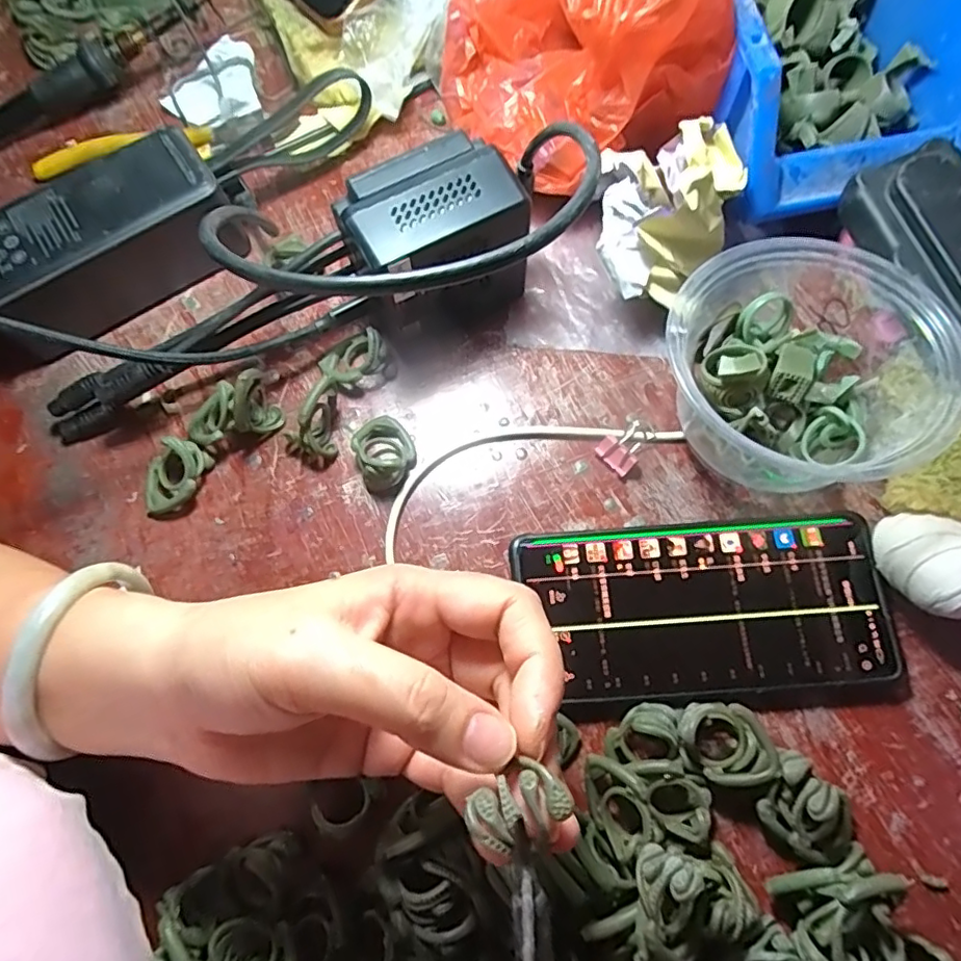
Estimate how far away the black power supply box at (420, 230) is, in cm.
28.9
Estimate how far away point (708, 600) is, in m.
0.261
